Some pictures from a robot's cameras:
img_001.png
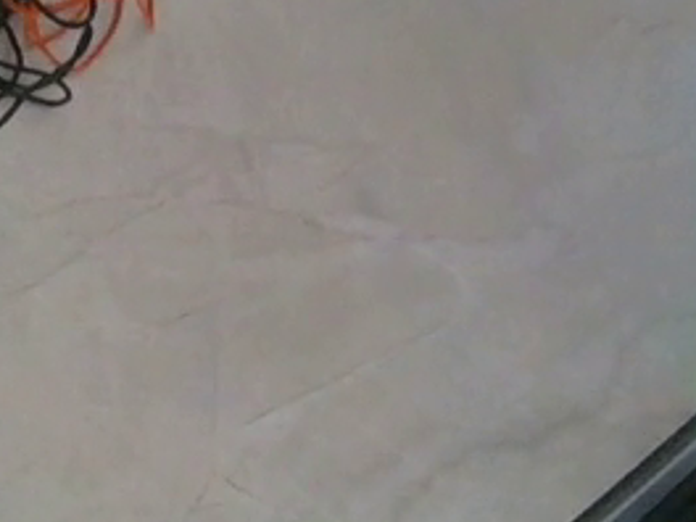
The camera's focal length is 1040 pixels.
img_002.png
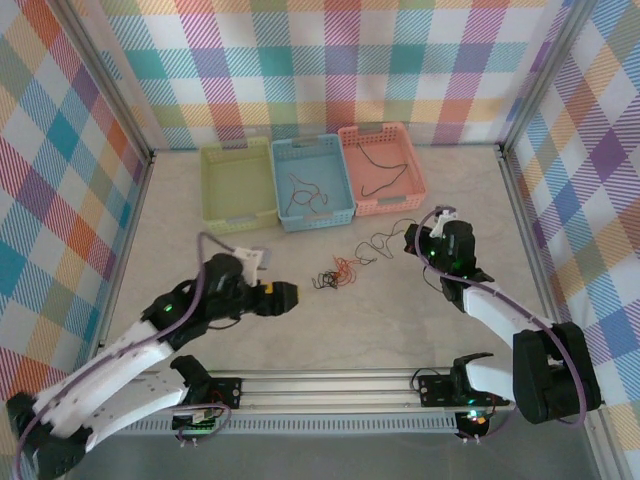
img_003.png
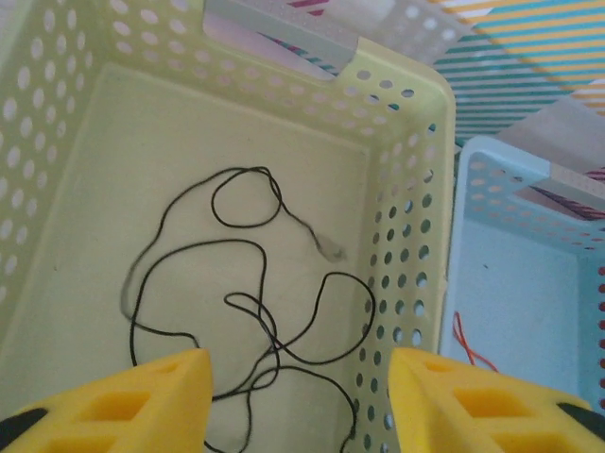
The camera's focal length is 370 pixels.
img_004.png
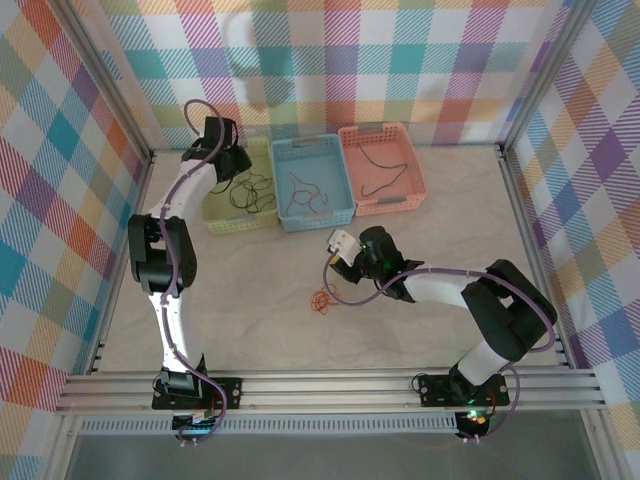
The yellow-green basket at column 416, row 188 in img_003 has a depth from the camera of 218 mm.
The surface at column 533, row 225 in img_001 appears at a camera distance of 435 mm.
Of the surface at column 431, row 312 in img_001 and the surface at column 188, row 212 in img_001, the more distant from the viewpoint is the surface at column 431, row 312 in img_001.
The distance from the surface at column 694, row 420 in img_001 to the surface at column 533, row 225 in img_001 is 127 mm.
